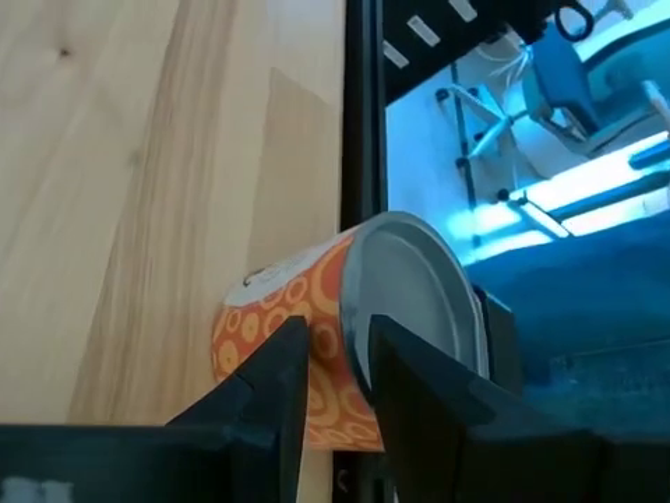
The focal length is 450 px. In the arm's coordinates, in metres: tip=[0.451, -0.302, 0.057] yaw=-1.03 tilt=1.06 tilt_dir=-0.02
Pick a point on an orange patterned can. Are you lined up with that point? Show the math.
Orange patterned can: pixel (327, 377)
Going straight down, the gripper lands at: (333, 335)
Error right in the picture ~ 0.002 m
Error up in the picture ~ -0.009 m
Picture right, in the arm's axes = (cos(yaw), sin(yaw)) = (cos(-1.03), sin(-1.03)) = (0.515, -0.857)
Picture up, in the arm's axes = (-sin(yaw), cos(yaw)) = (0.857, 0.515)
Move = error right * picture right + error up * picture up = 0.002 * (0.515, -0.857) + (-0.009) * (0.857, 0.515) = (-0.007, -0.006) m
Goal = tip + move = (0.451, -0.302) + (-0.007, -0.006) = (0.444, -0.308) m
Length of the move = sqrt((-0.007)**2 + (-0.006)**2) = 0.009 m
Lined up (within 0.02 m)? 0.009 < 0.02, so yes
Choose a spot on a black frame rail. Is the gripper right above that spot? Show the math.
Black frame rail: pixel (358, 126)
Going straight down, the gripper lands at: (333, 335)
Error right in the picture ~ 0.062 m
Error up in the picture ~ 0.128 m
Picture right, in the arm's axes = (cos(yaw), sin(yaw)) = (cos(-1.03), sin(-1.03)) = (0.515, -0.857)
Picture up, in the arm's axes = (-sin(yaw), cos(yaw)) = (0.857, 0.515)
Move = error right * picture right + error up * picture up = 0.062 * (0.515, -0.857) + 0.128 * (0.857, 0.515) = (0.142, 0.013) m
Goal = tip + move = (0.451, -0.302) + (0.142, 0.013) = (0.593, -0.289) m
Length of the move = sqrt(0.142**2 + 0.013**2) = 0.143 m
Lined up (within 0.02 m)? 0.143 >= 0.02, so no
